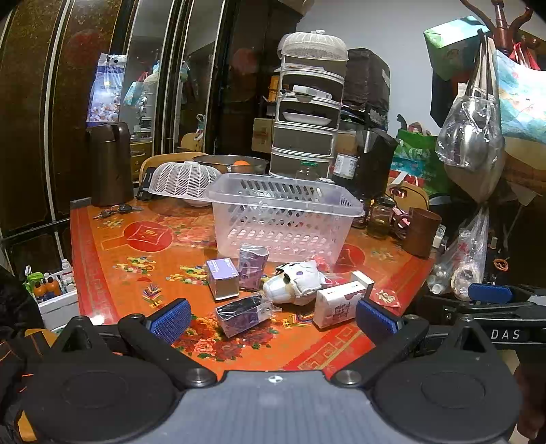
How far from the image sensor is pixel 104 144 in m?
0.58

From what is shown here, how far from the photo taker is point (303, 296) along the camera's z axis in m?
0.34

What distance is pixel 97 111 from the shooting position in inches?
31.02

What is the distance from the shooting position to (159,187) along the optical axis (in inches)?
23.72

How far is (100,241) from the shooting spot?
46.4 cm

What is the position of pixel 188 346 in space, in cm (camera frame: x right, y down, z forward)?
(-10.1, 12.6, 27.7)

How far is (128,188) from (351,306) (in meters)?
0.71

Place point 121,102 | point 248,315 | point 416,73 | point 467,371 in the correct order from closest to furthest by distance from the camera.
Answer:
point 467,371, point 248,315, point 121,102, point 416,73

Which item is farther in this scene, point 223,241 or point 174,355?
point 223,241

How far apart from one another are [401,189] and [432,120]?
0.53 meters

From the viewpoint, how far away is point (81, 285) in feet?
1.08

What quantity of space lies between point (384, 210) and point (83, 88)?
1263 millimetres

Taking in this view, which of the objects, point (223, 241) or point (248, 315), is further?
point (223, 241)

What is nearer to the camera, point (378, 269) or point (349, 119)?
point (378, 269)

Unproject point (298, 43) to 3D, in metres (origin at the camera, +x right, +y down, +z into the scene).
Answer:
(0.084, -0.663, 0.653)

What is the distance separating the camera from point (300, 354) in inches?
11.39

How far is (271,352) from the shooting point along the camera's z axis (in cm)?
28.7

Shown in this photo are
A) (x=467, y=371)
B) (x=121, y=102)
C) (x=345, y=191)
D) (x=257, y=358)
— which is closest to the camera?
(x=467, y=371)

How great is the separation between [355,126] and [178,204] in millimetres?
928

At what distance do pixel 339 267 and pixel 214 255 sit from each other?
246 mm

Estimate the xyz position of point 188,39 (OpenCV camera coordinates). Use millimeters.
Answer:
(-452, -1086, 979)

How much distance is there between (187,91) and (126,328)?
159.9 centimetres

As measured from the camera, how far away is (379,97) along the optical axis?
3.620 ft
